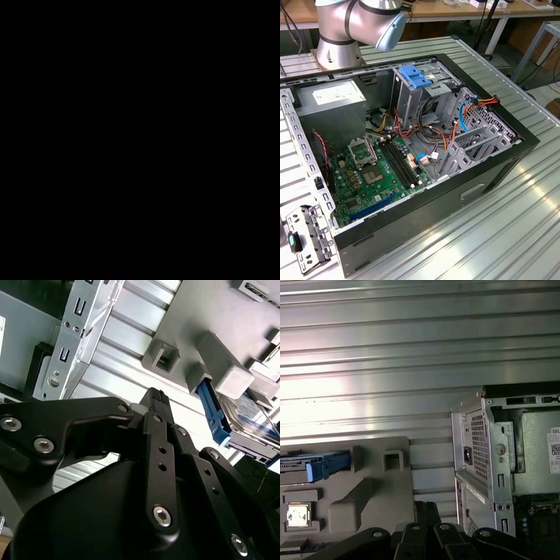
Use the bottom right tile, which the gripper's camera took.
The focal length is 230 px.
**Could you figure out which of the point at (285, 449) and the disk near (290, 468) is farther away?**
The point at (285, 449).

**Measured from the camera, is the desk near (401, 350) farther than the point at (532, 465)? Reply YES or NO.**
YES.

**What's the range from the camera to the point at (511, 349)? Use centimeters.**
Roughly 38.4 cm.

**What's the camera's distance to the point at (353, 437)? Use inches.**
Roughly 14.4 in.

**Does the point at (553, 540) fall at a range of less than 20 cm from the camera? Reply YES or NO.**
NO.

